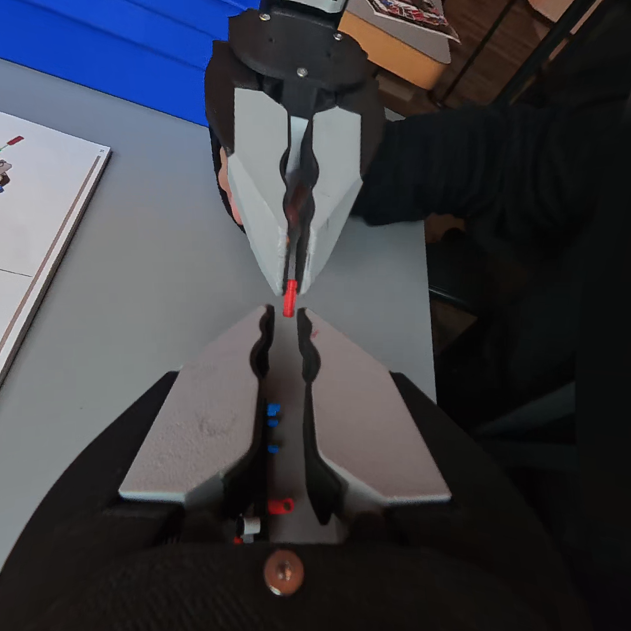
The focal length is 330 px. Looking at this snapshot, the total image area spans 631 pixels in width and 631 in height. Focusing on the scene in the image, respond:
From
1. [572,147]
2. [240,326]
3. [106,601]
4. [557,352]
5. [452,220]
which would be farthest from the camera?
[452,220]

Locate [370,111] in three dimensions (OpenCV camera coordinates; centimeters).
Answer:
(2.7, -10.2, 18.1)

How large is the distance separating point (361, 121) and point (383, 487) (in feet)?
0.56

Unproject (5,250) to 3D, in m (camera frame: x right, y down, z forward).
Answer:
(-0.192, -0.039, 0.192)

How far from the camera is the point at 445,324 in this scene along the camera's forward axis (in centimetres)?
122.3

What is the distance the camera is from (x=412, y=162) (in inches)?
12.69

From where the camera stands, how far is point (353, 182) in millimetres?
159

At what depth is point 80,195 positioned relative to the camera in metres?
0.23

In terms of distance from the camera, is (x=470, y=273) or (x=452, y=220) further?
(x=452, y=220)

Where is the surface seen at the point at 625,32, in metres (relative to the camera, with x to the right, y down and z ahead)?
(0.620, -0.565, 0.780)

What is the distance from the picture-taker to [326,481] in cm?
6.8

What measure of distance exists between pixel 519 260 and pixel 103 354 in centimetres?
42.5

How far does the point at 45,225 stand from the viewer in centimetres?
21.0

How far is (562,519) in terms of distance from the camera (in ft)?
0.74

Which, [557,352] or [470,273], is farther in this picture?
[470,273]

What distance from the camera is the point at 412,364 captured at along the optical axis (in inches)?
11.22

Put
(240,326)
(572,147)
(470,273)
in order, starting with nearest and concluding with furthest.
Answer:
(240,326) → (572,147) → (470,273)

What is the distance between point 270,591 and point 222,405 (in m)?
0.04

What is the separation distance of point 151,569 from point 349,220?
1.088ft

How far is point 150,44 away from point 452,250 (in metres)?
0.35

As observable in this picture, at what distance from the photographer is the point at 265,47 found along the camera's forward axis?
0.17 metres

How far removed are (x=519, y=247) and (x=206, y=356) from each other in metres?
0.39

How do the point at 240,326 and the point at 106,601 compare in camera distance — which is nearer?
the point at 106,601
